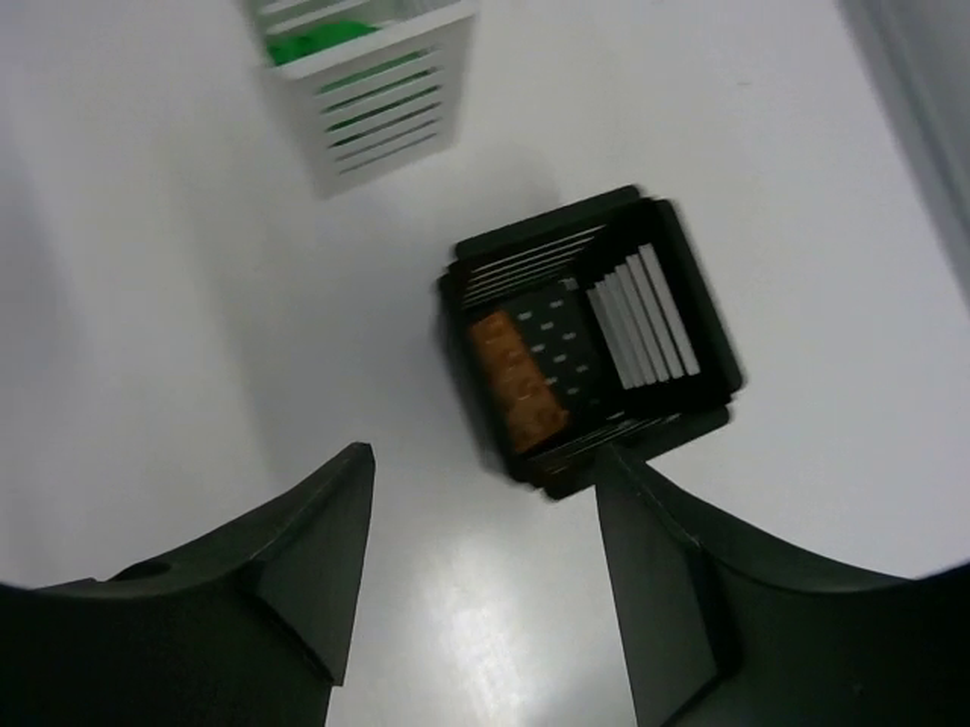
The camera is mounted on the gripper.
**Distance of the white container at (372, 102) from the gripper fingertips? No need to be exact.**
about 151 millimeters

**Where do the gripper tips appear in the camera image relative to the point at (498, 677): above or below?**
above

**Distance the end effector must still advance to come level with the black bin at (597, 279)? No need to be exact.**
about 123 millimeters

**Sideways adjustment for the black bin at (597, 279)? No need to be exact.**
right: 49 millimeters

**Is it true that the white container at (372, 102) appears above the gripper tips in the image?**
yes

